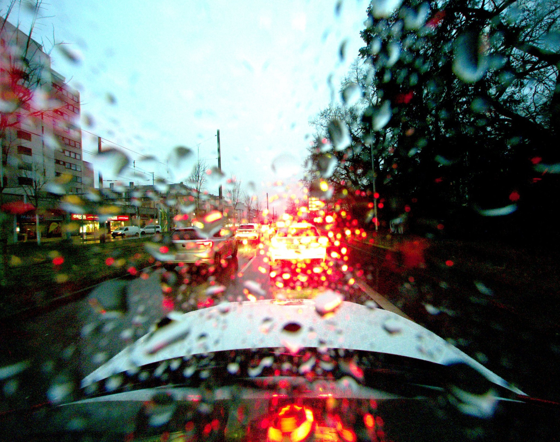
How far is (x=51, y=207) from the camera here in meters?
32.7

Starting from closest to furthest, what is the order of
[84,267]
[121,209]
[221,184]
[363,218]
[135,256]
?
[84,267] < [135,256] < [363,218] < [221,184] < [121,209]

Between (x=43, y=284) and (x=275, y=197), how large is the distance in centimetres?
600

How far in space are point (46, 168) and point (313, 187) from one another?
52893mm

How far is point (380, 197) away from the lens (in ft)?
43.4

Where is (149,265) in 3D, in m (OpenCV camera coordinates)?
(-4.35, 1.48, 6.81)

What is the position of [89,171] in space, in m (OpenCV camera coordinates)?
(-57.33, -14.22, 61.88)

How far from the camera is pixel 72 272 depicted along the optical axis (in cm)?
632

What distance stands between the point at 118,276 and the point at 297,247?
4.93 m

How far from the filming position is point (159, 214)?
176 ft

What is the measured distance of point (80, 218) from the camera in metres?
38.6

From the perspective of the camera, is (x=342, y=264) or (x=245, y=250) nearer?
(x=342, y=264)

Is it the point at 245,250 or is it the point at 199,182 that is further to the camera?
the point at 245,250

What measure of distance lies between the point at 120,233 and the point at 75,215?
26.9 feet

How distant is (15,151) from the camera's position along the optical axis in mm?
4506

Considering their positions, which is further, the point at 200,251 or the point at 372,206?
the point at 372,206

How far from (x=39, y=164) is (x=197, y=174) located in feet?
163

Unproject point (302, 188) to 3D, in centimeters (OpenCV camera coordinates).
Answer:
(317, -522, 3580)

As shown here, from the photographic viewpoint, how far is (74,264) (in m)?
8.02

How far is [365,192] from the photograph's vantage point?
47.1ft

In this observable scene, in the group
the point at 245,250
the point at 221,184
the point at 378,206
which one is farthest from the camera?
the point at 221,184

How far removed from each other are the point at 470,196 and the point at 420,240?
2.01 metres

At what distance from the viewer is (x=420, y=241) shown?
713cm
